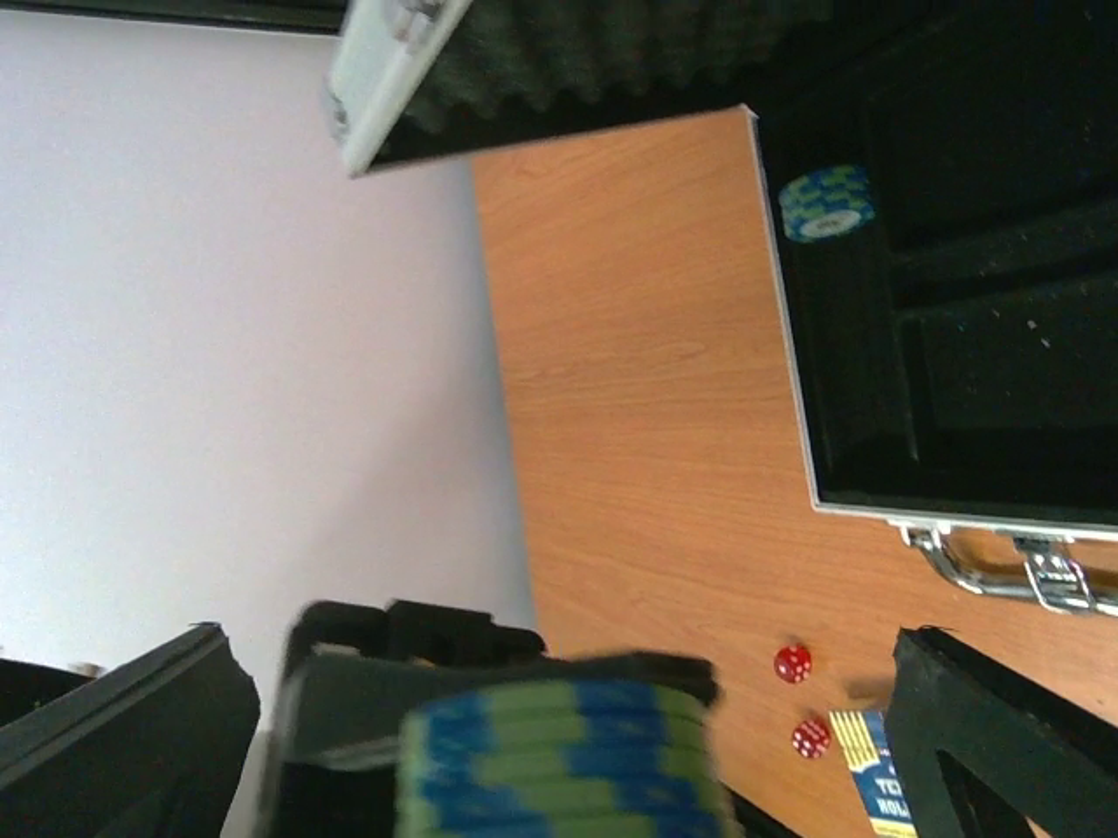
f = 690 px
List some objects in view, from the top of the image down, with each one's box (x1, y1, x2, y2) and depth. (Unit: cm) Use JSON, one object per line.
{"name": "black case", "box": [332, 0, 1118, 616], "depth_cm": 29.4}
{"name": "red die", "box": [774, 644, 812, 684], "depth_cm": 40.9}
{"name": "blue yellow card box", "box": [830, 711, 917, 838], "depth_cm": 36.3}
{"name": "red die", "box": [791, 718, 832, 759], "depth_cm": 40.8}

